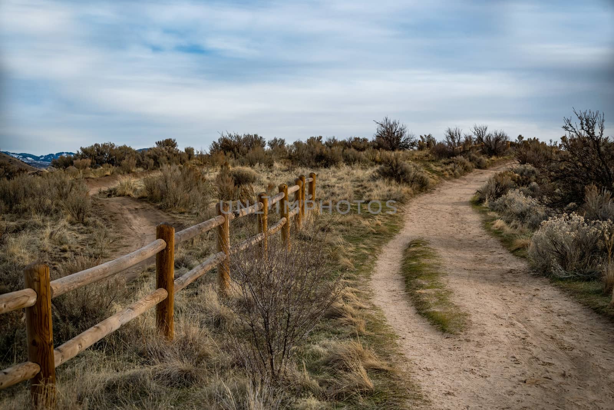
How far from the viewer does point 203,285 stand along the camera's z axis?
7.46 metres

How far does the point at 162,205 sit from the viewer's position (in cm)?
1461

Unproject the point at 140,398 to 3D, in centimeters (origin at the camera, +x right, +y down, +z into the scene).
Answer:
(-153, 177, 398)

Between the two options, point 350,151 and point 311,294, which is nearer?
point 311,294

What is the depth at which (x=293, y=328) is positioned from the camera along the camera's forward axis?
4227mm

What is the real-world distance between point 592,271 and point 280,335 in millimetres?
5817

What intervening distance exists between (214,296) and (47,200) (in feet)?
29.8

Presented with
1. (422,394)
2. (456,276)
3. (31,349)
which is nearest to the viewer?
(31,349)

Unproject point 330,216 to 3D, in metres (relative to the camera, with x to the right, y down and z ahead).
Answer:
(0.72, 0.35, 13.12)

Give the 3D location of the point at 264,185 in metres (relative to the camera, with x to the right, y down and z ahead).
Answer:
(-1.81, -0.84, 18.42)

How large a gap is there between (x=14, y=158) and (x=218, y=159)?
1955cm

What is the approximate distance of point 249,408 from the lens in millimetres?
3488

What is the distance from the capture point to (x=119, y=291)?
6000 mm

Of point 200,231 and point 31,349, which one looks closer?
point 31,349

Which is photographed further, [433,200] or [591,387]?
[433,200]

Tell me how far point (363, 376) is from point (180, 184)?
12.3 m

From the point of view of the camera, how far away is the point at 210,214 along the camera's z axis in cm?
1295

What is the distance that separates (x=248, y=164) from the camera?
2366cm

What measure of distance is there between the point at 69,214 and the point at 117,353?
8815 millimetres

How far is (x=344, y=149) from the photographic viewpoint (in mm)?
30703

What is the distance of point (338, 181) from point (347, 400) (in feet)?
53.0

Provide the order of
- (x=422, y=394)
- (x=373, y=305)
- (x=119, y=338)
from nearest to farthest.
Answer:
(x=422, y=394)
(x=119, y=338)
(x=373, y=305)

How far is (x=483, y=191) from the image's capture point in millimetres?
16875
